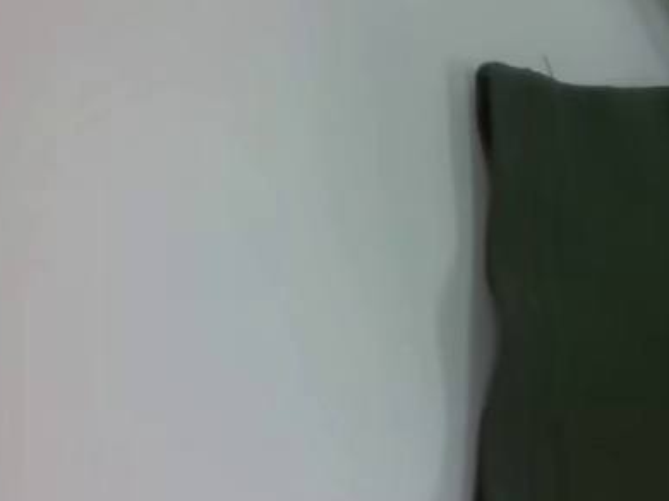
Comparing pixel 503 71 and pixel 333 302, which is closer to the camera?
pixel 333 302

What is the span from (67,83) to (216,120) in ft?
0.103

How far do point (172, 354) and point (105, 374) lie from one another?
0.013 m

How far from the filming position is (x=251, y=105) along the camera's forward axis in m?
0.234

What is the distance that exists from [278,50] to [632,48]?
4.30 inches

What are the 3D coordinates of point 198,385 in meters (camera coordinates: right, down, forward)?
(-0.026, 0.026, 0.198)

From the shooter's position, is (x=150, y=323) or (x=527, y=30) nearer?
(x=150, y=323)

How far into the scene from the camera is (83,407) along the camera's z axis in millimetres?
188

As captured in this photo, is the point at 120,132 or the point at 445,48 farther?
the point at 445,48

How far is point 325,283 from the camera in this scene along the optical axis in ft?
0.720

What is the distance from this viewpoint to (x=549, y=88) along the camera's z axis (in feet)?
0.873

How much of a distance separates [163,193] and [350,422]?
6.0cm

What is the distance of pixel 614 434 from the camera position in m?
0.228

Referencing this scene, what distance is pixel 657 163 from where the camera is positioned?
272mm

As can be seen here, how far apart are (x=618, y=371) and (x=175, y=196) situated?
0.350 ft

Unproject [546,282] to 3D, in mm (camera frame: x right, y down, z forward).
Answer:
(49, 7, 240)

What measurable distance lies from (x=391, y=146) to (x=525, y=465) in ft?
0.261

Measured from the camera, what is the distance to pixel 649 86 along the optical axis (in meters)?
0.290

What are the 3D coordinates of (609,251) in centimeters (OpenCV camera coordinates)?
(6.7, 0.0, 25.2)

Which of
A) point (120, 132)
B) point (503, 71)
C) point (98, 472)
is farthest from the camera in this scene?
point (503, 71)

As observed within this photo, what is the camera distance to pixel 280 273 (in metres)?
0.216

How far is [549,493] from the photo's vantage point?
0.214m

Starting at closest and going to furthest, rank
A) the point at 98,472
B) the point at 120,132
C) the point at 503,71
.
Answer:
1. the point at 98,472
2. the point at 120,132
3. the point at 503,71
